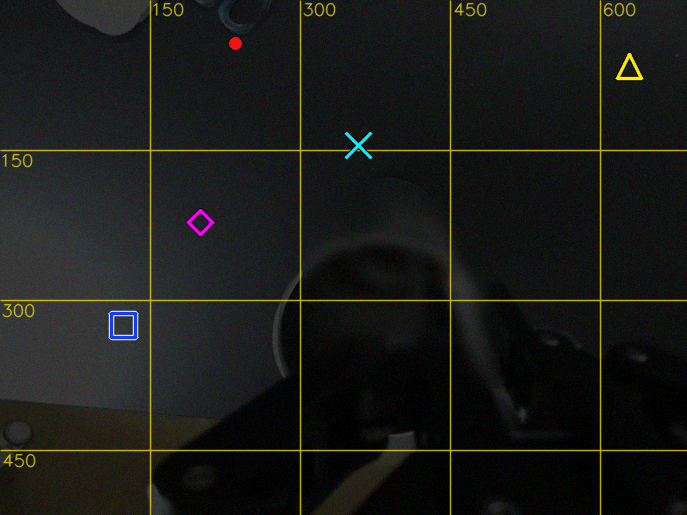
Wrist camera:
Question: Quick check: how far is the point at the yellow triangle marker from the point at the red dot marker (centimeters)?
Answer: about 29.9 cm

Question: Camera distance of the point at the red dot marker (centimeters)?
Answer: about 40.8 cm

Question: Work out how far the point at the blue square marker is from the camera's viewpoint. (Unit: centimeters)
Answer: about 47.1 cm

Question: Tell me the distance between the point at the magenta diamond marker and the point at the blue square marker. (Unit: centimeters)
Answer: about 11.9 cm

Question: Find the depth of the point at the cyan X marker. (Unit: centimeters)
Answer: about 41.6 cm

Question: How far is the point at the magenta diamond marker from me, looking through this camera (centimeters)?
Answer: about 44.3 cm

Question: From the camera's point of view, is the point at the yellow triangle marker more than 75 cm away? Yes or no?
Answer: no

